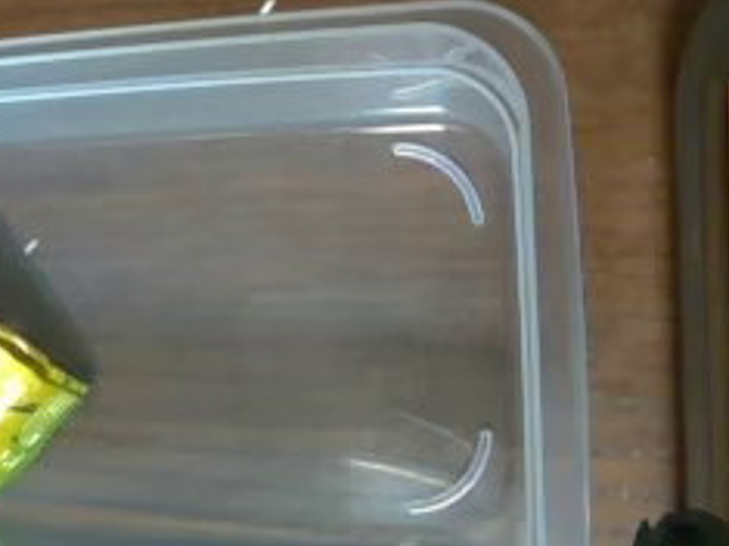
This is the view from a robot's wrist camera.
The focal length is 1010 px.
Prompt: Please compute the straight-line distance between the point at [668, 345] and the point at [339, 274]. In centimeters, please.
Response: 8.5

Prompt: Tell me the distance from the camera to the point at [668, 345]. In centimeters, please.
Response: 27.6

Prompt: What's the z-distance of the point at [280, 544] from the camera in centimeters?
Response: 29.1

Prompt: Next, the distance between the point at [66, 398] and the point at [259, 302]. In centimeters, please.
Response: 6.4

Prompt: Measure the straight-line distance from the point at [283, 131] to the point at [38, 234]. In centimeters, please.
Response: 8.3

Prompt: Find the distance between the point at [339, 274] and the camera. In centimeters, please.
Response: 28.7

